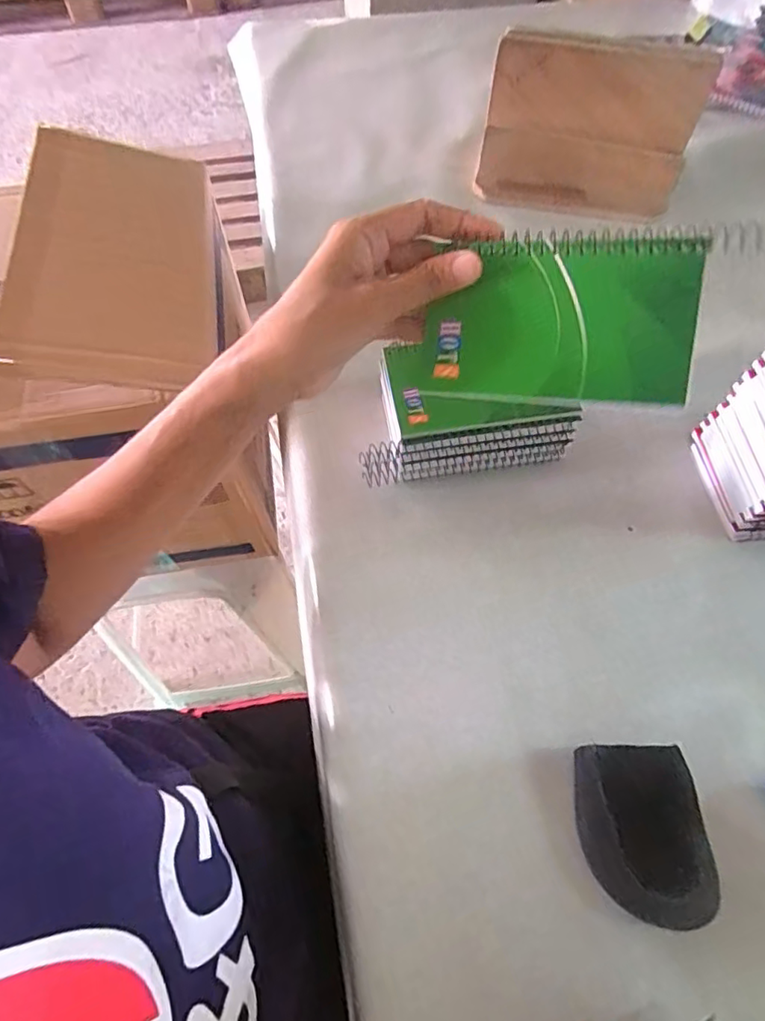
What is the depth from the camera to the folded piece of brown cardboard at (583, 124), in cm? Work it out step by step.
Opposite edges: (488, 103), (695, 129)
True size across the view ≈ 20.1 cm
Size in the image = √((695 - 488)² + (129 - 103)²) = 209 px
Focal length ≈ 560 px
Distance = focal length × true size / size in the image = 560 × 20.1 / 209 = 53.9 cm
